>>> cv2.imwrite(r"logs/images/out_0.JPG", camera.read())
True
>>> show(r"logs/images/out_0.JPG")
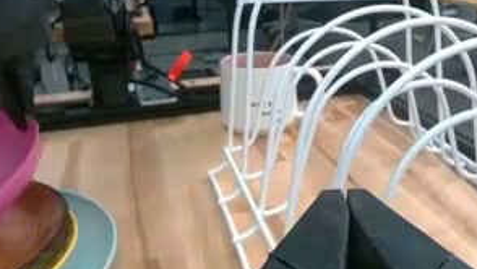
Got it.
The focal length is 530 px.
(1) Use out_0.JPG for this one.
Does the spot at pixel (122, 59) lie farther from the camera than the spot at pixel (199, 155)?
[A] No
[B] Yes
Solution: B
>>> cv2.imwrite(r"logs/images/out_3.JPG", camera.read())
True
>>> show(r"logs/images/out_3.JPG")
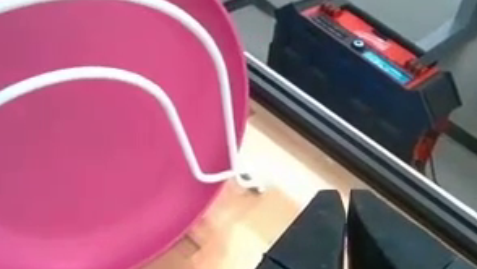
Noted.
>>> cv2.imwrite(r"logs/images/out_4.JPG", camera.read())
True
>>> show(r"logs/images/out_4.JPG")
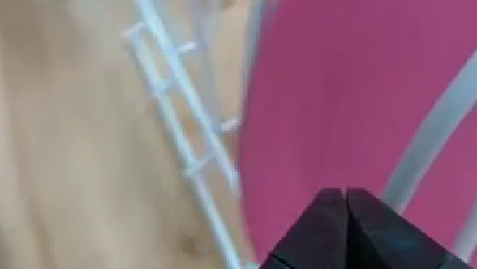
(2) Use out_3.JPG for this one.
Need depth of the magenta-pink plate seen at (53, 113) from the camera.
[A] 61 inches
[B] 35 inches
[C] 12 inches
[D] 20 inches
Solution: C
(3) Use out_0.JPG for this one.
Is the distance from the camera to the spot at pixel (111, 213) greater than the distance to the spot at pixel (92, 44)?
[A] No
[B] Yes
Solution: A
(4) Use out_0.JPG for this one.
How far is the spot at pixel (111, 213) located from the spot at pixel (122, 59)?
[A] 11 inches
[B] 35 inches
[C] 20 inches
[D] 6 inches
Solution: A
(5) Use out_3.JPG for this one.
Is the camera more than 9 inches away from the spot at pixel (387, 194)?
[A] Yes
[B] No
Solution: A
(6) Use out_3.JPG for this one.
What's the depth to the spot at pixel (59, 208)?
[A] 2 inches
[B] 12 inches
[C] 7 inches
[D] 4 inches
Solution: B
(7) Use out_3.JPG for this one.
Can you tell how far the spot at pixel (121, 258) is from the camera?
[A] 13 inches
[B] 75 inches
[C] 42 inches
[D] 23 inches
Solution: A
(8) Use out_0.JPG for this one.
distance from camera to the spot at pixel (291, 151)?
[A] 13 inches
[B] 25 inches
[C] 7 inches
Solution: B
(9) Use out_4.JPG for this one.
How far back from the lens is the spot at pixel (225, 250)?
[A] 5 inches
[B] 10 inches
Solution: B
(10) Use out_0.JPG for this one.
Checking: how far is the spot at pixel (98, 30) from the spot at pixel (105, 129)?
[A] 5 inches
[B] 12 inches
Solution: A
